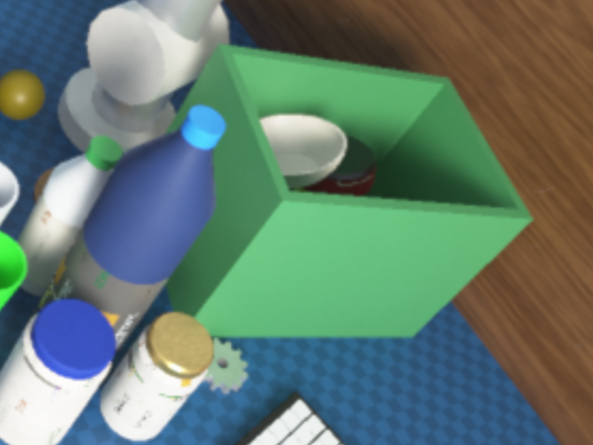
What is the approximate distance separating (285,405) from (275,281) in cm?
12.5

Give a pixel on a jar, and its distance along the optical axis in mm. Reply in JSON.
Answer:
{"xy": [50, 373], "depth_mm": 791}

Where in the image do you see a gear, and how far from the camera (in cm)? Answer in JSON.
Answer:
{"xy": [230, 369], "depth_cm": 102.7}

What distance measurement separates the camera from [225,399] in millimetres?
1014

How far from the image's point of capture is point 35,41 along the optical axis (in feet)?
3.95

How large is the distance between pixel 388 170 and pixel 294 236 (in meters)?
0.31

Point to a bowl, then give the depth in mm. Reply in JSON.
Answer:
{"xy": [305, 146], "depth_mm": 1081}

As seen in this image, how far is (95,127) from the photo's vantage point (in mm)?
1110

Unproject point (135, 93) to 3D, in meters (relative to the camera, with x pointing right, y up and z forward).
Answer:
(-0.169, 0.136, 1.058)

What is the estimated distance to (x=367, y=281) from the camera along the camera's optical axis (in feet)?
3.48

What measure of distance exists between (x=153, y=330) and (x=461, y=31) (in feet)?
1.97

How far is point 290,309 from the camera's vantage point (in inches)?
41.70

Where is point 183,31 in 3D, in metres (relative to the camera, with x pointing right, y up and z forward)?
(-0.116, 0.198, 1.035)

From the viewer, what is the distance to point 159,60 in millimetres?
1023

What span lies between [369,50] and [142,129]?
37.0 centimetres

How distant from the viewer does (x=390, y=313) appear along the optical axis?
3.736 feet

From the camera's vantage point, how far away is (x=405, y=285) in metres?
1.10
